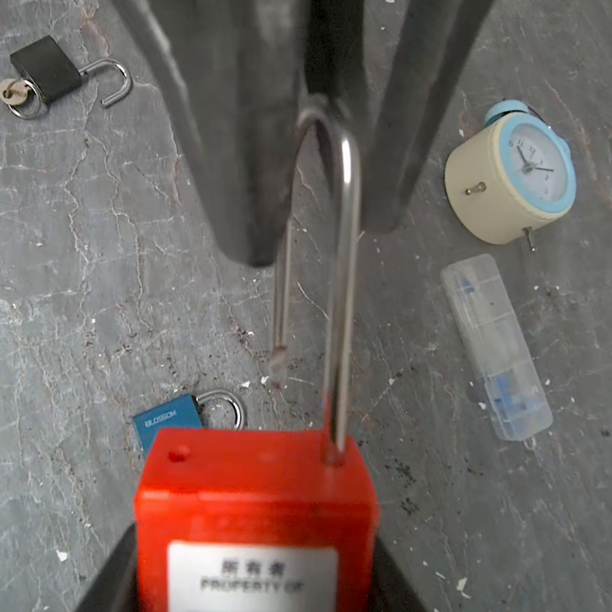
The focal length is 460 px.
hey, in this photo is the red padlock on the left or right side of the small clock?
left
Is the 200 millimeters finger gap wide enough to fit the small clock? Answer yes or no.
yes
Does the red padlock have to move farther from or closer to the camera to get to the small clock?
farther
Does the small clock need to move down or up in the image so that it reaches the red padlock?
down
